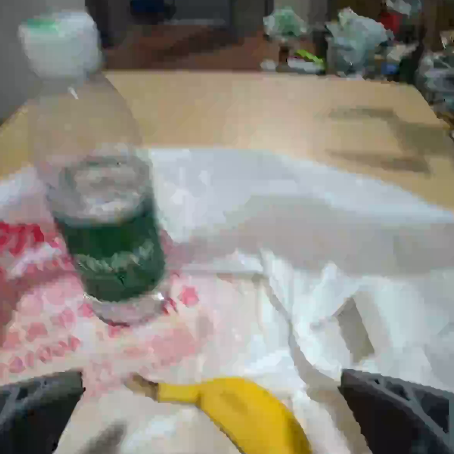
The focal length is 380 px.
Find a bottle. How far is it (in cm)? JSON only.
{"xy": [93, 167], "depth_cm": 17.5}
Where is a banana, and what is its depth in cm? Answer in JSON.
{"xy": [258, 423], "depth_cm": 18.8}
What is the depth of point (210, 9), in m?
4.083
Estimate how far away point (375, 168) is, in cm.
39.9
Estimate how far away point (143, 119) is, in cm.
48.9
